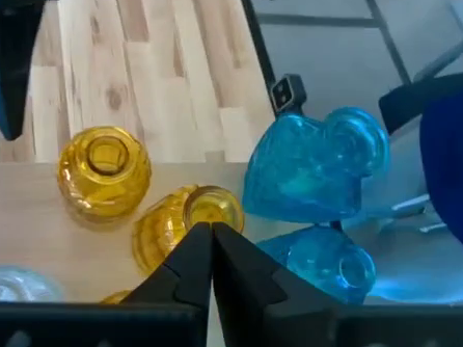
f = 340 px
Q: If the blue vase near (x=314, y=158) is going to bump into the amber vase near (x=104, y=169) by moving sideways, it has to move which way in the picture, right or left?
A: Left
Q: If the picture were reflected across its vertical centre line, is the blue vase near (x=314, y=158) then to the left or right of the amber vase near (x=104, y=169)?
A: Left
